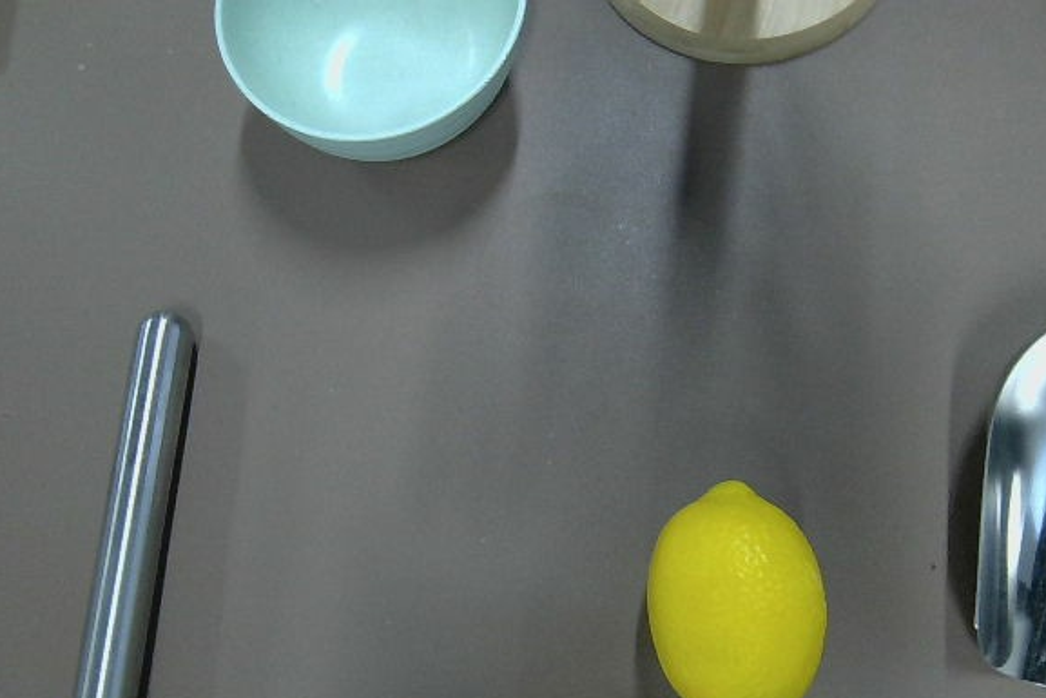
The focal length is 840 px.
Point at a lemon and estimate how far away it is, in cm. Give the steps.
Location: (736, 606)
Opposite edges: (662, 534), (811, 682)
Size in the image = sqrt((811 - 662)^2 + (682 - 534)^2) = 210 px
Actual size ≈ 7.2 cm
Depth = focal length * actual size / size in the image = 840 * 7.2 / 210 = 28.8 cm
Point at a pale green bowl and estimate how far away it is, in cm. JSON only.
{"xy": [370, 80], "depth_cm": 40.5}
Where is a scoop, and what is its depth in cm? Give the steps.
Location: (1034, 566)
Opposite edges: (1034, 343), (1034, 682)
Size in the image = 682 - 343 = 339 px
Actual size ≈ 13.3 cm
Depth = focal length * actual size / size in the image = 840 * 13.3 / 339 = 33.0 cm
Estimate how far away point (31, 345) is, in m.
0.399
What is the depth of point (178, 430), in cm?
37.6
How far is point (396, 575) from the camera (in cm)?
36.3
